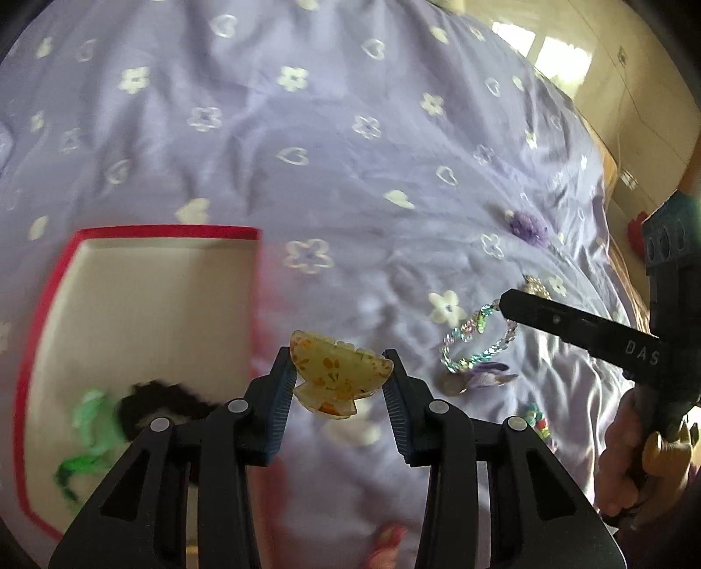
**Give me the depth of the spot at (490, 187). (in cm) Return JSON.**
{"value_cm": 41.5}

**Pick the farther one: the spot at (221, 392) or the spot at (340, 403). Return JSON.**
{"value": "spot at (221, 392)"}

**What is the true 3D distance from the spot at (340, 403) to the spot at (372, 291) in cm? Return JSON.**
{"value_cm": 15.2}

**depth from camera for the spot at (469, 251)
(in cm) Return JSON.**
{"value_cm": 29.9}

